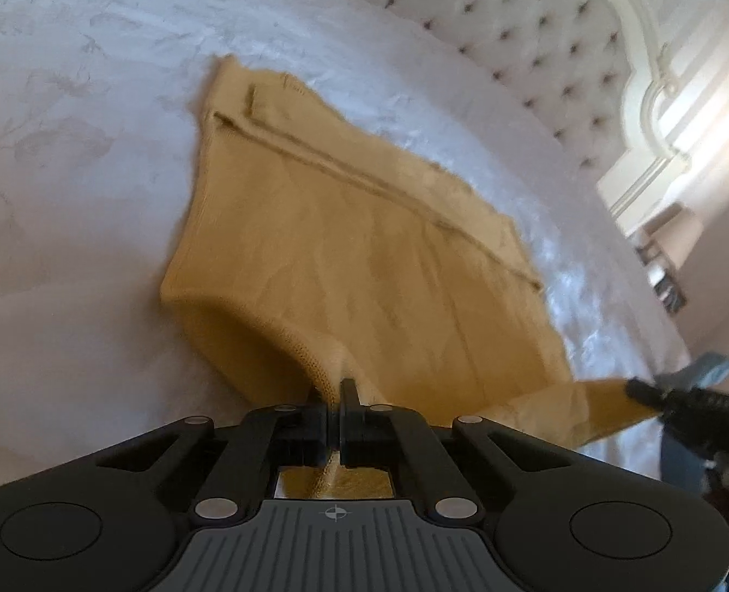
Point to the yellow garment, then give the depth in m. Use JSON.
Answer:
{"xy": [356, 259], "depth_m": 0.274}

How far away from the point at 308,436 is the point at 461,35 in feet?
5.035

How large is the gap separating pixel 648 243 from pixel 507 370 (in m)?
1.726

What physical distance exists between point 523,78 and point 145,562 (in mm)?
1600

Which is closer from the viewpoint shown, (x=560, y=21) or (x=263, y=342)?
(x=263, y=342)

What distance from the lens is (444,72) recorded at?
1033 millimetres

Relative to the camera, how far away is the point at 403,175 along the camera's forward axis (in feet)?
1.355

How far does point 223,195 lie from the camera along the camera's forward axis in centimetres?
23.5

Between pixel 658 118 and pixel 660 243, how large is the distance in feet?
1.807

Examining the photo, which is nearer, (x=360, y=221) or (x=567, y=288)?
(x=360, y=221)

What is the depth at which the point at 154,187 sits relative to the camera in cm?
20.5

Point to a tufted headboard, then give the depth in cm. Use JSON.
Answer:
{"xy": [531, 30], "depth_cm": 114.9}

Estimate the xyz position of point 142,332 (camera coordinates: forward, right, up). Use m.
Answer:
(0.153, -0.093, -0.015)

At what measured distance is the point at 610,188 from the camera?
4.623 feet

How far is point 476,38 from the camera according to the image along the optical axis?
1217mm

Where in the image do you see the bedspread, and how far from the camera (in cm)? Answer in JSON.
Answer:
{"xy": [40, 177], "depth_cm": 15.6}

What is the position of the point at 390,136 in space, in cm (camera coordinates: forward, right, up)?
(49.6, 3.5, 20.5)

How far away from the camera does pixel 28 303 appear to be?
124 mm

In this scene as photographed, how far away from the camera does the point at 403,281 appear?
0.291 m

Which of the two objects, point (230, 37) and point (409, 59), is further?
point (409, 59)
